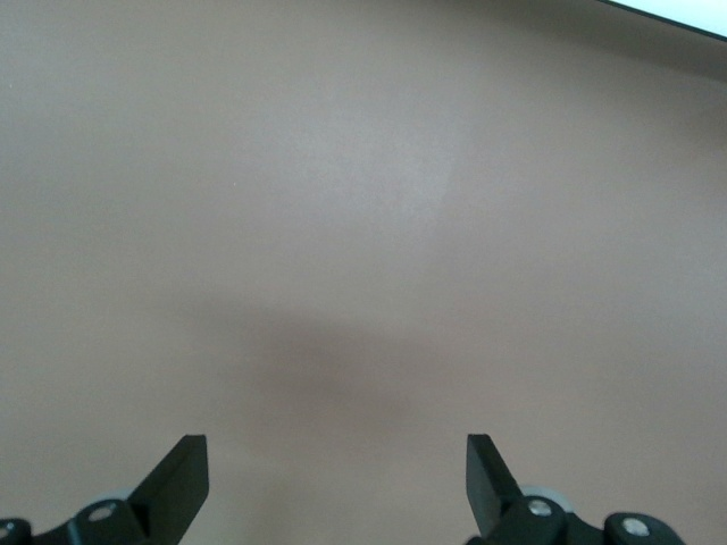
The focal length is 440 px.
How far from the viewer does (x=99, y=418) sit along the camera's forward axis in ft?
2.059

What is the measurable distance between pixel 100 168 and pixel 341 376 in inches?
17.08

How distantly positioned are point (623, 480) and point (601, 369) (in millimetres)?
172

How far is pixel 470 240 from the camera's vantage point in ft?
1.997

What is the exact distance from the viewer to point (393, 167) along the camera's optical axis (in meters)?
0.594

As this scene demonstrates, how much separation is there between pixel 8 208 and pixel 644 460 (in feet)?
3.166

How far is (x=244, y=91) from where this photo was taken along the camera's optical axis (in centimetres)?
57.8

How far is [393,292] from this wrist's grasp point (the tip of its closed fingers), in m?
0.457

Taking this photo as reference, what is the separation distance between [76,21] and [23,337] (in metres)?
0.430

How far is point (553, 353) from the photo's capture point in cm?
63.0

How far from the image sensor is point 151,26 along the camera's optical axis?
565 millimetres

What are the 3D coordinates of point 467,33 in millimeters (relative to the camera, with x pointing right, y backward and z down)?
(131, -569, -318)

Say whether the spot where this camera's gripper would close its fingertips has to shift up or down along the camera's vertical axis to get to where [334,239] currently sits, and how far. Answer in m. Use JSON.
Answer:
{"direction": "up", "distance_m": 0.115}

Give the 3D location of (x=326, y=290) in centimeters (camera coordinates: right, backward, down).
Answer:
(-5.6, -61.4, 1.8)

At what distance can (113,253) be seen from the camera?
1.975ft

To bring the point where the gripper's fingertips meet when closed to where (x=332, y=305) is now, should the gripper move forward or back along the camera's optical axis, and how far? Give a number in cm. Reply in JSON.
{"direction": "forward", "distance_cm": 45.3}

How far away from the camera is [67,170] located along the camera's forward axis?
586 mm

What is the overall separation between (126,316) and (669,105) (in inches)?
31.31

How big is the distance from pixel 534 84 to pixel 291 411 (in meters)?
0.561

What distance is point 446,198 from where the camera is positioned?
1.970 feet

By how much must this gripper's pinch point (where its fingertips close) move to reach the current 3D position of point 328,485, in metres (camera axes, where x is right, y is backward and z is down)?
(-0.046, -0.484, 0.245)

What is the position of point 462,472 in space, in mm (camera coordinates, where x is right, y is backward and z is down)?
(142, -649, 290)
